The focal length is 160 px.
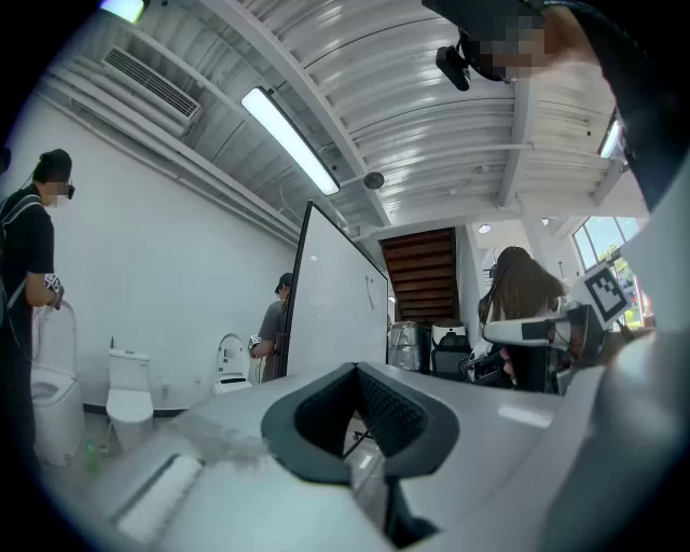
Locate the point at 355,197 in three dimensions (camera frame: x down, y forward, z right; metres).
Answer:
(-1.110, 2.095, 0.081)

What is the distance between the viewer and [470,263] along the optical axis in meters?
1.969

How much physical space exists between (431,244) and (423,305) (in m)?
1.421

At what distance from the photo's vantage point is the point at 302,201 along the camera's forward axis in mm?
2208

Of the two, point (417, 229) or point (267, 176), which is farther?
point (417, 229)

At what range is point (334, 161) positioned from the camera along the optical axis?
5.166 ft

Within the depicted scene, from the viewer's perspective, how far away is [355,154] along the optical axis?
1339 mm

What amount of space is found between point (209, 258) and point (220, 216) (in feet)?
1.920

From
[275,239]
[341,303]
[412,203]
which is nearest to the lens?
[341,303]

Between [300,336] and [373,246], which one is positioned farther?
[373,246]

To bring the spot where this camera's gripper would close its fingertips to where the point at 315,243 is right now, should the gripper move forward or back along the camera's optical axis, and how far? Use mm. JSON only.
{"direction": "forward", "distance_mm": 590}

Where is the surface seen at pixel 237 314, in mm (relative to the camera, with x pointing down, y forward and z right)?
(456, 1816, -1422)

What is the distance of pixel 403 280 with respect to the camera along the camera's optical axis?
3.112 m

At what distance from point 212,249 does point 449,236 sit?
11.027ft

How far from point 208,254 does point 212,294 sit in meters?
0.483

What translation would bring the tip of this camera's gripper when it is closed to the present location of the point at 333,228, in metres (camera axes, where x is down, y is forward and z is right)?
(-0.326, 0.740, -0.092)

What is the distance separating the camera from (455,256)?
247.3 centimetres

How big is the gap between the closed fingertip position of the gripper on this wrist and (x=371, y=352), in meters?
1.151

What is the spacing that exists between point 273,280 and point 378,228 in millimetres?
1801

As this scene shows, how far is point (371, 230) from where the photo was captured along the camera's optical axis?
244.3cm

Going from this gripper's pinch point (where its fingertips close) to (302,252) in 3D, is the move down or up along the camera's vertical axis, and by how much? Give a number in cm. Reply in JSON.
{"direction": "up", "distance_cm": 15.5}

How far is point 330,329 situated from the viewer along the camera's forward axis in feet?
2.418

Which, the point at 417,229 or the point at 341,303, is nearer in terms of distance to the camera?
the point at 341,303

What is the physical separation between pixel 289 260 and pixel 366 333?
2099mm

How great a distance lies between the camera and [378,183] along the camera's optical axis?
4.711 feet

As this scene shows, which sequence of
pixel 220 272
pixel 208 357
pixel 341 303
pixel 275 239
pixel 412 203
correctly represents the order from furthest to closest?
pixel 275 239, pixel 412 203, pixel 220 272, pixel 208 357, pixel 341 303

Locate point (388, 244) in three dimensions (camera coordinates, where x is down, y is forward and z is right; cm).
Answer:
(-59.2, 271.5, 67.5)
